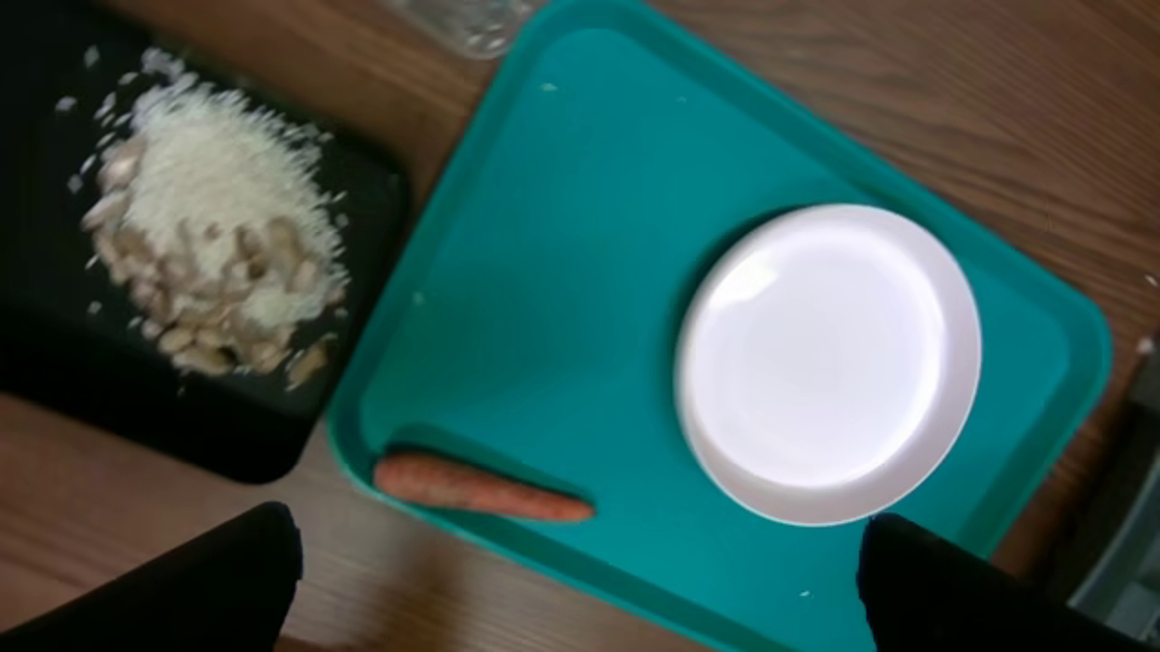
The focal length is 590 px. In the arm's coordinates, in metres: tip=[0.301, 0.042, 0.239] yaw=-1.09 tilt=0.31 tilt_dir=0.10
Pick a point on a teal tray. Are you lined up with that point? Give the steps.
Teal tray: at (635, 147)
Where the gripper would land: (529, 314)
Offset right in the image ~ 0.058 m
Offset up in the image ~ 0.092 m
Image right, in the arm's axes = (cos(yaw), sin(yaw)) = (cos(-1.09), sin(-1.09)) = (0.462, -0.887)
Image up, in the arm's axes = (-sin(yaw), cos(yaw)) = (0.887, 0.462)
Move = offset right * image right + offset up * image up = 0.058 * (0.462, -0.887) + 0.092 * (0.887, 0.462) = (0.108, -0.009) m
New position = tip + move = (0.301, 0.042) + (0.108, -0.009) = (0.409, 0.033) m
Distance to move = sqrt(0.108**2 + (-0.009)**2) = 0.108 m
Lined up (within 0.02 m)? 0.108 >= 0.02, so no
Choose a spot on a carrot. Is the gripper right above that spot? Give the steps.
Carrot: at (425, 479)
Where the gripper would land: (529, 314)
Offset right in the image ~ -0.057 m
Offset up in the image ~ -0.084 m
Image right, in the arm's axes = (cos(yaw), sin(yaw)) = (cos(-1.09), sin(-1.09)) = (0.462, -0.887)
Image up, in the arm's axes = (-sin(yaw), cos(yaw)) = (0.887, 0.462)
Move = offset right * image right + offset up * image up = -0.057 * (0.462, -0.887) + (-0.084) * (0.887, 0.462) = (-0.101, 0.012) m
New position = tip + move = (0.301, 0.042) + (-0.101, 0.012) = (0.200, 0.054) m
Distance to move = sqrt((-0.101)**2 + 0.012**2) = 0.102 m
Lined up (within 0.02 m)? 0.102 >= 0.02, so no
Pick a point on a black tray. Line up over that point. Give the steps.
Black tray: at (82, 364)
Where the gripper would land: (529, 314)
Offset right in the image ~ -0.238 m
Offset up in the image ~ -0.025 m
Image right, in the arm's axes = (cos(yaw), sin(yaw)) = (cos(-1.09), sin(-1.09)) = (0.462, -0.887)
Image up, in the arm's axes = (-sin(yaw), cos(yaw)) = (0.887, 0.462)
Move = offset right * image right + offset up * image up = -0.238 * (0.462, -0.887) + (-0.025) * (0.887, 0.462) = (-0.132, 0.200) m
New position = tip + move = (0.301, 0.042) + (-0.132, 0.200) = (0.169, 0.242) m
Distance to move = sqrt((-0.132)**2 + 0.200**2) = 0.240 m
Lined up before the move (within 0.02 m)? 0.240 >= 0.02, so no
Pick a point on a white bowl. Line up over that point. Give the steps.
White bowl: at (831, 350)
Where the gripper would land: (529, 314)
Offset right in the image ~ 0.178 m
Offset up in the image ~ -0.022 m
Image right, in the arm's axes = (cos(yaw), sin(yaw)) = (cos(-1.09), sin(-1.09)) = (0.462, -0.887)
Image up, in the arm's axes = (-sin(yaw), cos(yaw)) = (0.887, 0.462)
Move = offset right * image right + offset up * image up = 0.178 * (0.462, -0.887) + (-0.022) * (0.887, 0.462) = (0.063, -0.168) m
New position = tip + move = (0.301, 0.042) + (0.063, -0.168) = (0.364, -0.126) m
Distance to move = sqrt(0.063**2 + (-0.168)**2) = 0.179 m
Lined up before the move (within 0.02 m)? 0.179 >= 0.02, so no
